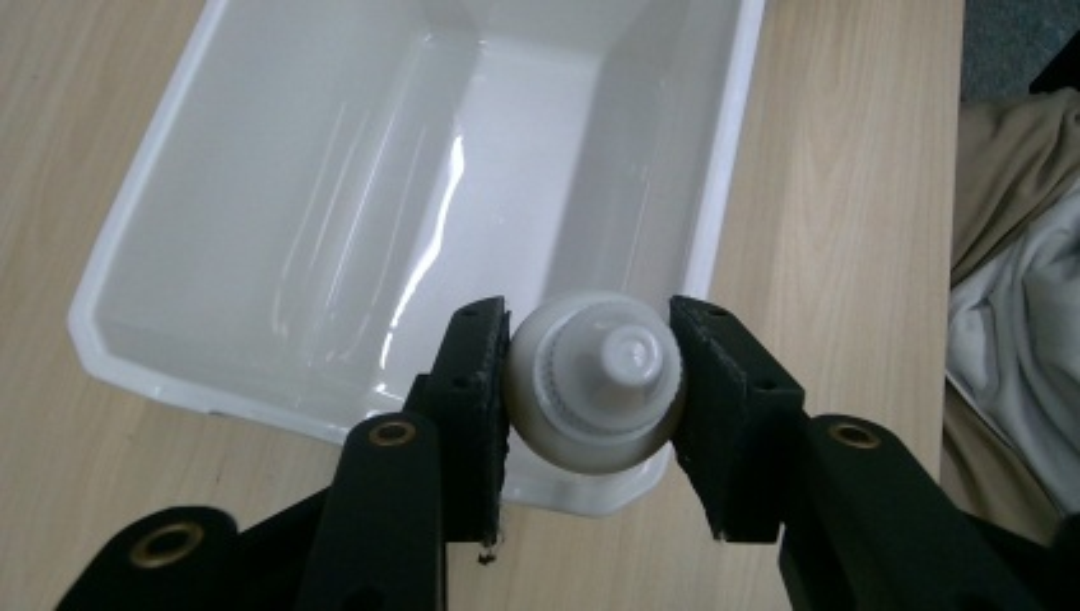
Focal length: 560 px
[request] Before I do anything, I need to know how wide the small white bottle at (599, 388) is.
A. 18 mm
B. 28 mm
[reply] B
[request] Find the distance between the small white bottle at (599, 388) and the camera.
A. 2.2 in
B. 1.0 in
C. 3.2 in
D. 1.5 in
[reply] C
